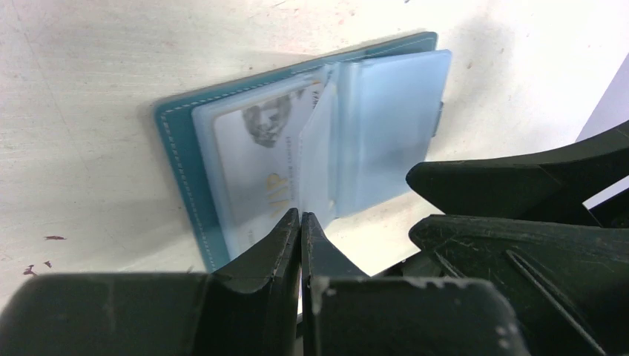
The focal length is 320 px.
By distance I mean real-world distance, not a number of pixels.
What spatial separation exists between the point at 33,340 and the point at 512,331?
45 mm

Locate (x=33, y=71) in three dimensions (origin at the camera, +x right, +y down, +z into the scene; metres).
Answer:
(-0.078, -0.031, 0.089)

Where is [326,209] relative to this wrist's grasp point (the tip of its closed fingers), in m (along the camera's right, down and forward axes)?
(0.013, -0.001, 0.038)

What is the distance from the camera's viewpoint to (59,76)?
0.304ft

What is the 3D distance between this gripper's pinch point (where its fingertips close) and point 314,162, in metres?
0.030

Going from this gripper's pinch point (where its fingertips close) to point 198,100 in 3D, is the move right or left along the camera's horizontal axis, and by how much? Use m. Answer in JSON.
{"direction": "left", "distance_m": 0.038}

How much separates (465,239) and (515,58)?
0.223 meters

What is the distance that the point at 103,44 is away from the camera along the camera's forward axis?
9.5cm

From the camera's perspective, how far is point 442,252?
12.9 centimetres

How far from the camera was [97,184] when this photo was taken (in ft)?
0.372

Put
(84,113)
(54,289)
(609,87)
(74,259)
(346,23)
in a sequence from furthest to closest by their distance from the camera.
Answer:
(609,87), (346,23), (74,259), (84,113), (54,289)

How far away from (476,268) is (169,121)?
130 millimetres

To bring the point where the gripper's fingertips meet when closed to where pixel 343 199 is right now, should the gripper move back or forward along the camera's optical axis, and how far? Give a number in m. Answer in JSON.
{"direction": "forward", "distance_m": 0.041}

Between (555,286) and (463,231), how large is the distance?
3.6cm

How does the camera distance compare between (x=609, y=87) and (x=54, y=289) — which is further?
(x=609, y=87)

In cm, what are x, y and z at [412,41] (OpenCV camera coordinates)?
(5.5, -7.7, 17.5)

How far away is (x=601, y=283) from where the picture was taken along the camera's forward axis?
109mm

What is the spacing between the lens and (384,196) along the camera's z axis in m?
0.210

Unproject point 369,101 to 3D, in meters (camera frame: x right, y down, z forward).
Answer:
(0.029, -0.040, 0.162)

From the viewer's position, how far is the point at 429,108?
0.631 ft

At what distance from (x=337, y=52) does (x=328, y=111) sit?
0.028 metres

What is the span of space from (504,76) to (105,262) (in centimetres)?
31.2

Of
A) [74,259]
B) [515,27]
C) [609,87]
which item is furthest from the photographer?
[609,87]

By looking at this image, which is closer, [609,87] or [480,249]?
[480,249]

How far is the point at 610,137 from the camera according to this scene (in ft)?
0.508

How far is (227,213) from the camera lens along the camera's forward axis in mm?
148

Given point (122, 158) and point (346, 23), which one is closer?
point (122, 158)
